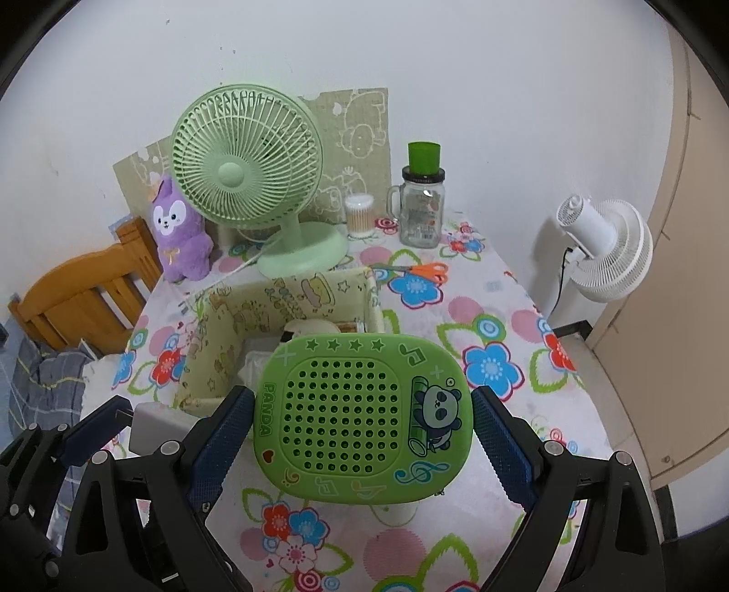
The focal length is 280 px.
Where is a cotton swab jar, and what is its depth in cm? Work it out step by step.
Pixel: (358, 204)
Endpoints: (345, 216), (374, 215)
Apparent span = sqrt((374 - 345)^2 + (216 - 215)^2) = 29 px
Actual span ≈ 5.3 cm
Depth = focal length * actual span / apparent span = 280 * 5.3 / 29 = 51.2 cm
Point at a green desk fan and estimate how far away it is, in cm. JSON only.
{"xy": [246, 145], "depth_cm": 26.0}
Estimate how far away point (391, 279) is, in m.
0.446
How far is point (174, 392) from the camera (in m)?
0.323
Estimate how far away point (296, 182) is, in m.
0.316
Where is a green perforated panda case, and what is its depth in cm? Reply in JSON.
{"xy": [363, 418], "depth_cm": 10.6}
